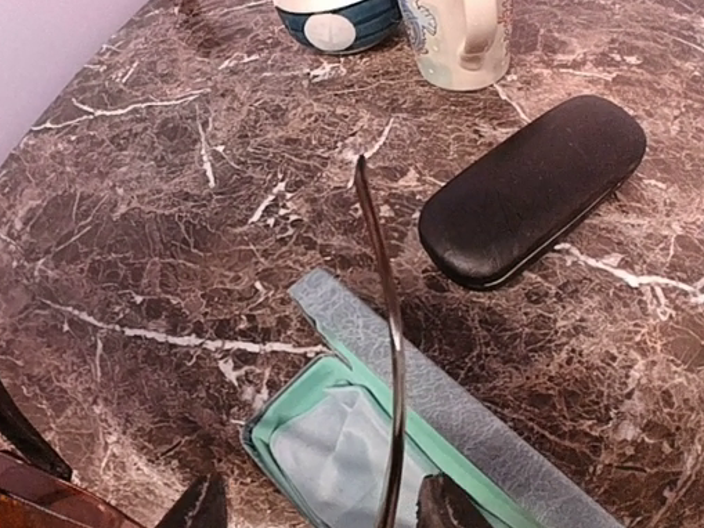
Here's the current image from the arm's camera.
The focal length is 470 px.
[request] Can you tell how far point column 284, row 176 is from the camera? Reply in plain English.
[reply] In camera coordinates, point column 284, row 176 has a depth of 333 mm.
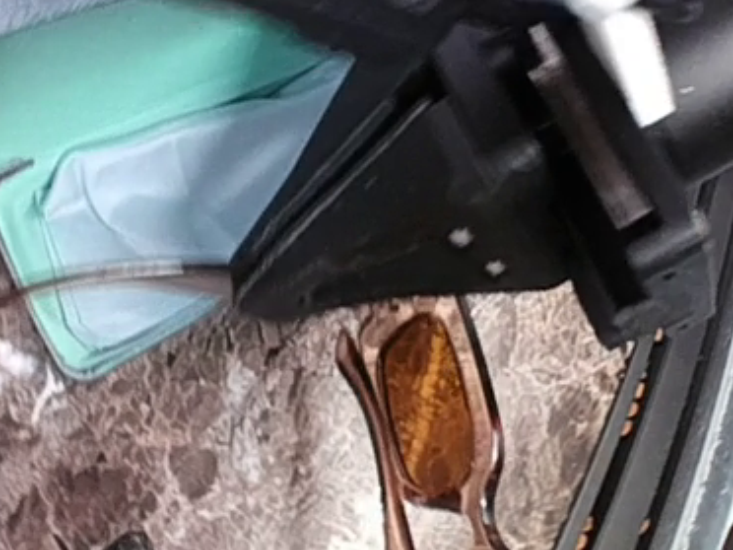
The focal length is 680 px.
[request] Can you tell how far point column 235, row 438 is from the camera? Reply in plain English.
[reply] In camera coordinates, point column 235, row 438 has a depth of 211 mm.
